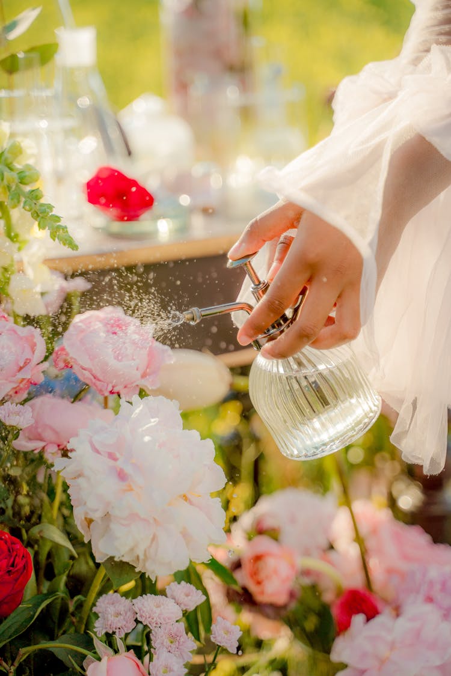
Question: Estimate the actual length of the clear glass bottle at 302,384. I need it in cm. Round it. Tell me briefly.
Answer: Best guess, 15 cm.

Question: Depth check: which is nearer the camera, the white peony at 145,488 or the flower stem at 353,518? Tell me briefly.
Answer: The white peony is closest.

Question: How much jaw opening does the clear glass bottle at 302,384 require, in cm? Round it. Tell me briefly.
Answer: 8 cm wide.

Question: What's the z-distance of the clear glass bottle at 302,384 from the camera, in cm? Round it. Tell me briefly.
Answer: Depth: 73 cm.

